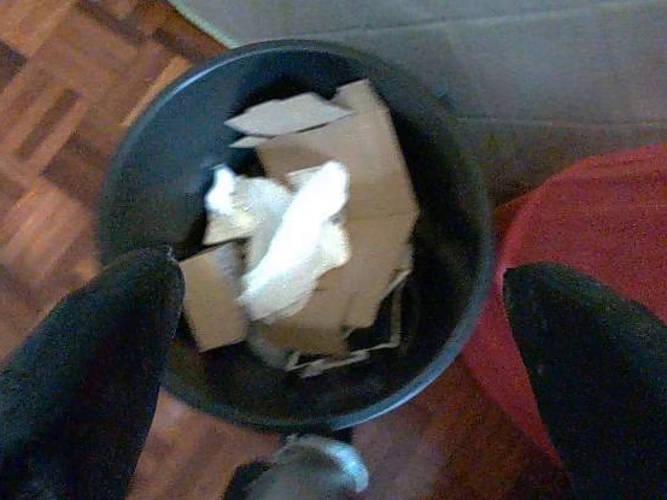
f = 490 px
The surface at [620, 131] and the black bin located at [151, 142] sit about 365 millimeters from each other.
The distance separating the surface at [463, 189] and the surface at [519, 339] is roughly 301 millimeters.
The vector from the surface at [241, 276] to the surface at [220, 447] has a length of 287 millimeters.
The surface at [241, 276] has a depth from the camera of 449 millimeters.
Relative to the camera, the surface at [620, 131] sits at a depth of 359 millimeters.
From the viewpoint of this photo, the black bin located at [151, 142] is 396 millimeters away.
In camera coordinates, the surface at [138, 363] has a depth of 79 millimeters.
